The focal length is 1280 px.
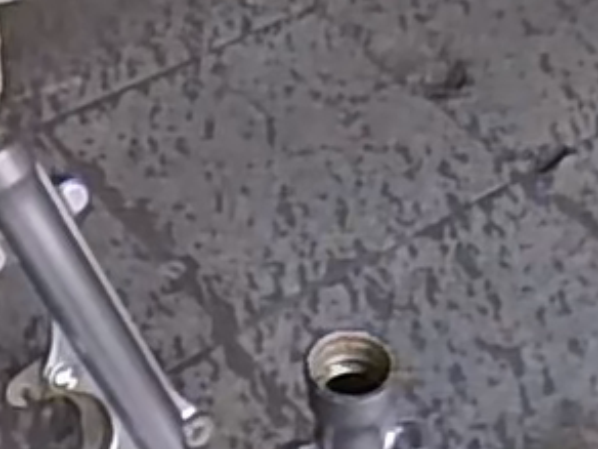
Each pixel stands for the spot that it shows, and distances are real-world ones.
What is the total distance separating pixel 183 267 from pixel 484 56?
0.370 m

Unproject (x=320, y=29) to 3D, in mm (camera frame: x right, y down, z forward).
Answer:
(21, -181, 1216)

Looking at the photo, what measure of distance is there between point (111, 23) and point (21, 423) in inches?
17.74

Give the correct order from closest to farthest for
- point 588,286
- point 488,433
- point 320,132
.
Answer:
point 488,433
point 588,286
point 320,132

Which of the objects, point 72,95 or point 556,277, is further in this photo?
point 72,95

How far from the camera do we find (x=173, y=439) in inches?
33.78

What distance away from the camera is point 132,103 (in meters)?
1.136

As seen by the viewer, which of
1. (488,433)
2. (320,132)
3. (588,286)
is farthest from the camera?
(320,132)

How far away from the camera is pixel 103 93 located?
1146 mm

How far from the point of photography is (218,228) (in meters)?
1.036

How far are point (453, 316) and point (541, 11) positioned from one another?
0.398m

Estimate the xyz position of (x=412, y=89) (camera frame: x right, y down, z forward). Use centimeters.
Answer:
(10.2, -12.1, 115.7)

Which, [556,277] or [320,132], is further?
[320,132]

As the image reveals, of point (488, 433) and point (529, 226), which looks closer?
point (488, 433)

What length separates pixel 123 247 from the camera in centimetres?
102.1

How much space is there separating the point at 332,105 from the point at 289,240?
6.58 inches

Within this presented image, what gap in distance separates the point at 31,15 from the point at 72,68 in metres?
0.085

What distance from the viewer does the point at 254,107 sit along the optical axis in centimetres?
113.4

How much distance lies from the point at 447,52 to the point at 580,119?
0.480ft

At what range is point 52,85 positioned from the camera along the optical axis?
115.2 cm

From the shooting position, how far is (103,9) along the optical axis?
1228mm

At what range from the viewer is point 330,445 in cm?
61.6

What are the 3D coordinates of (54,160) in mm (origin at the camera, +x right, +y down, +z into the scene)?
(-203, -52, 1083)
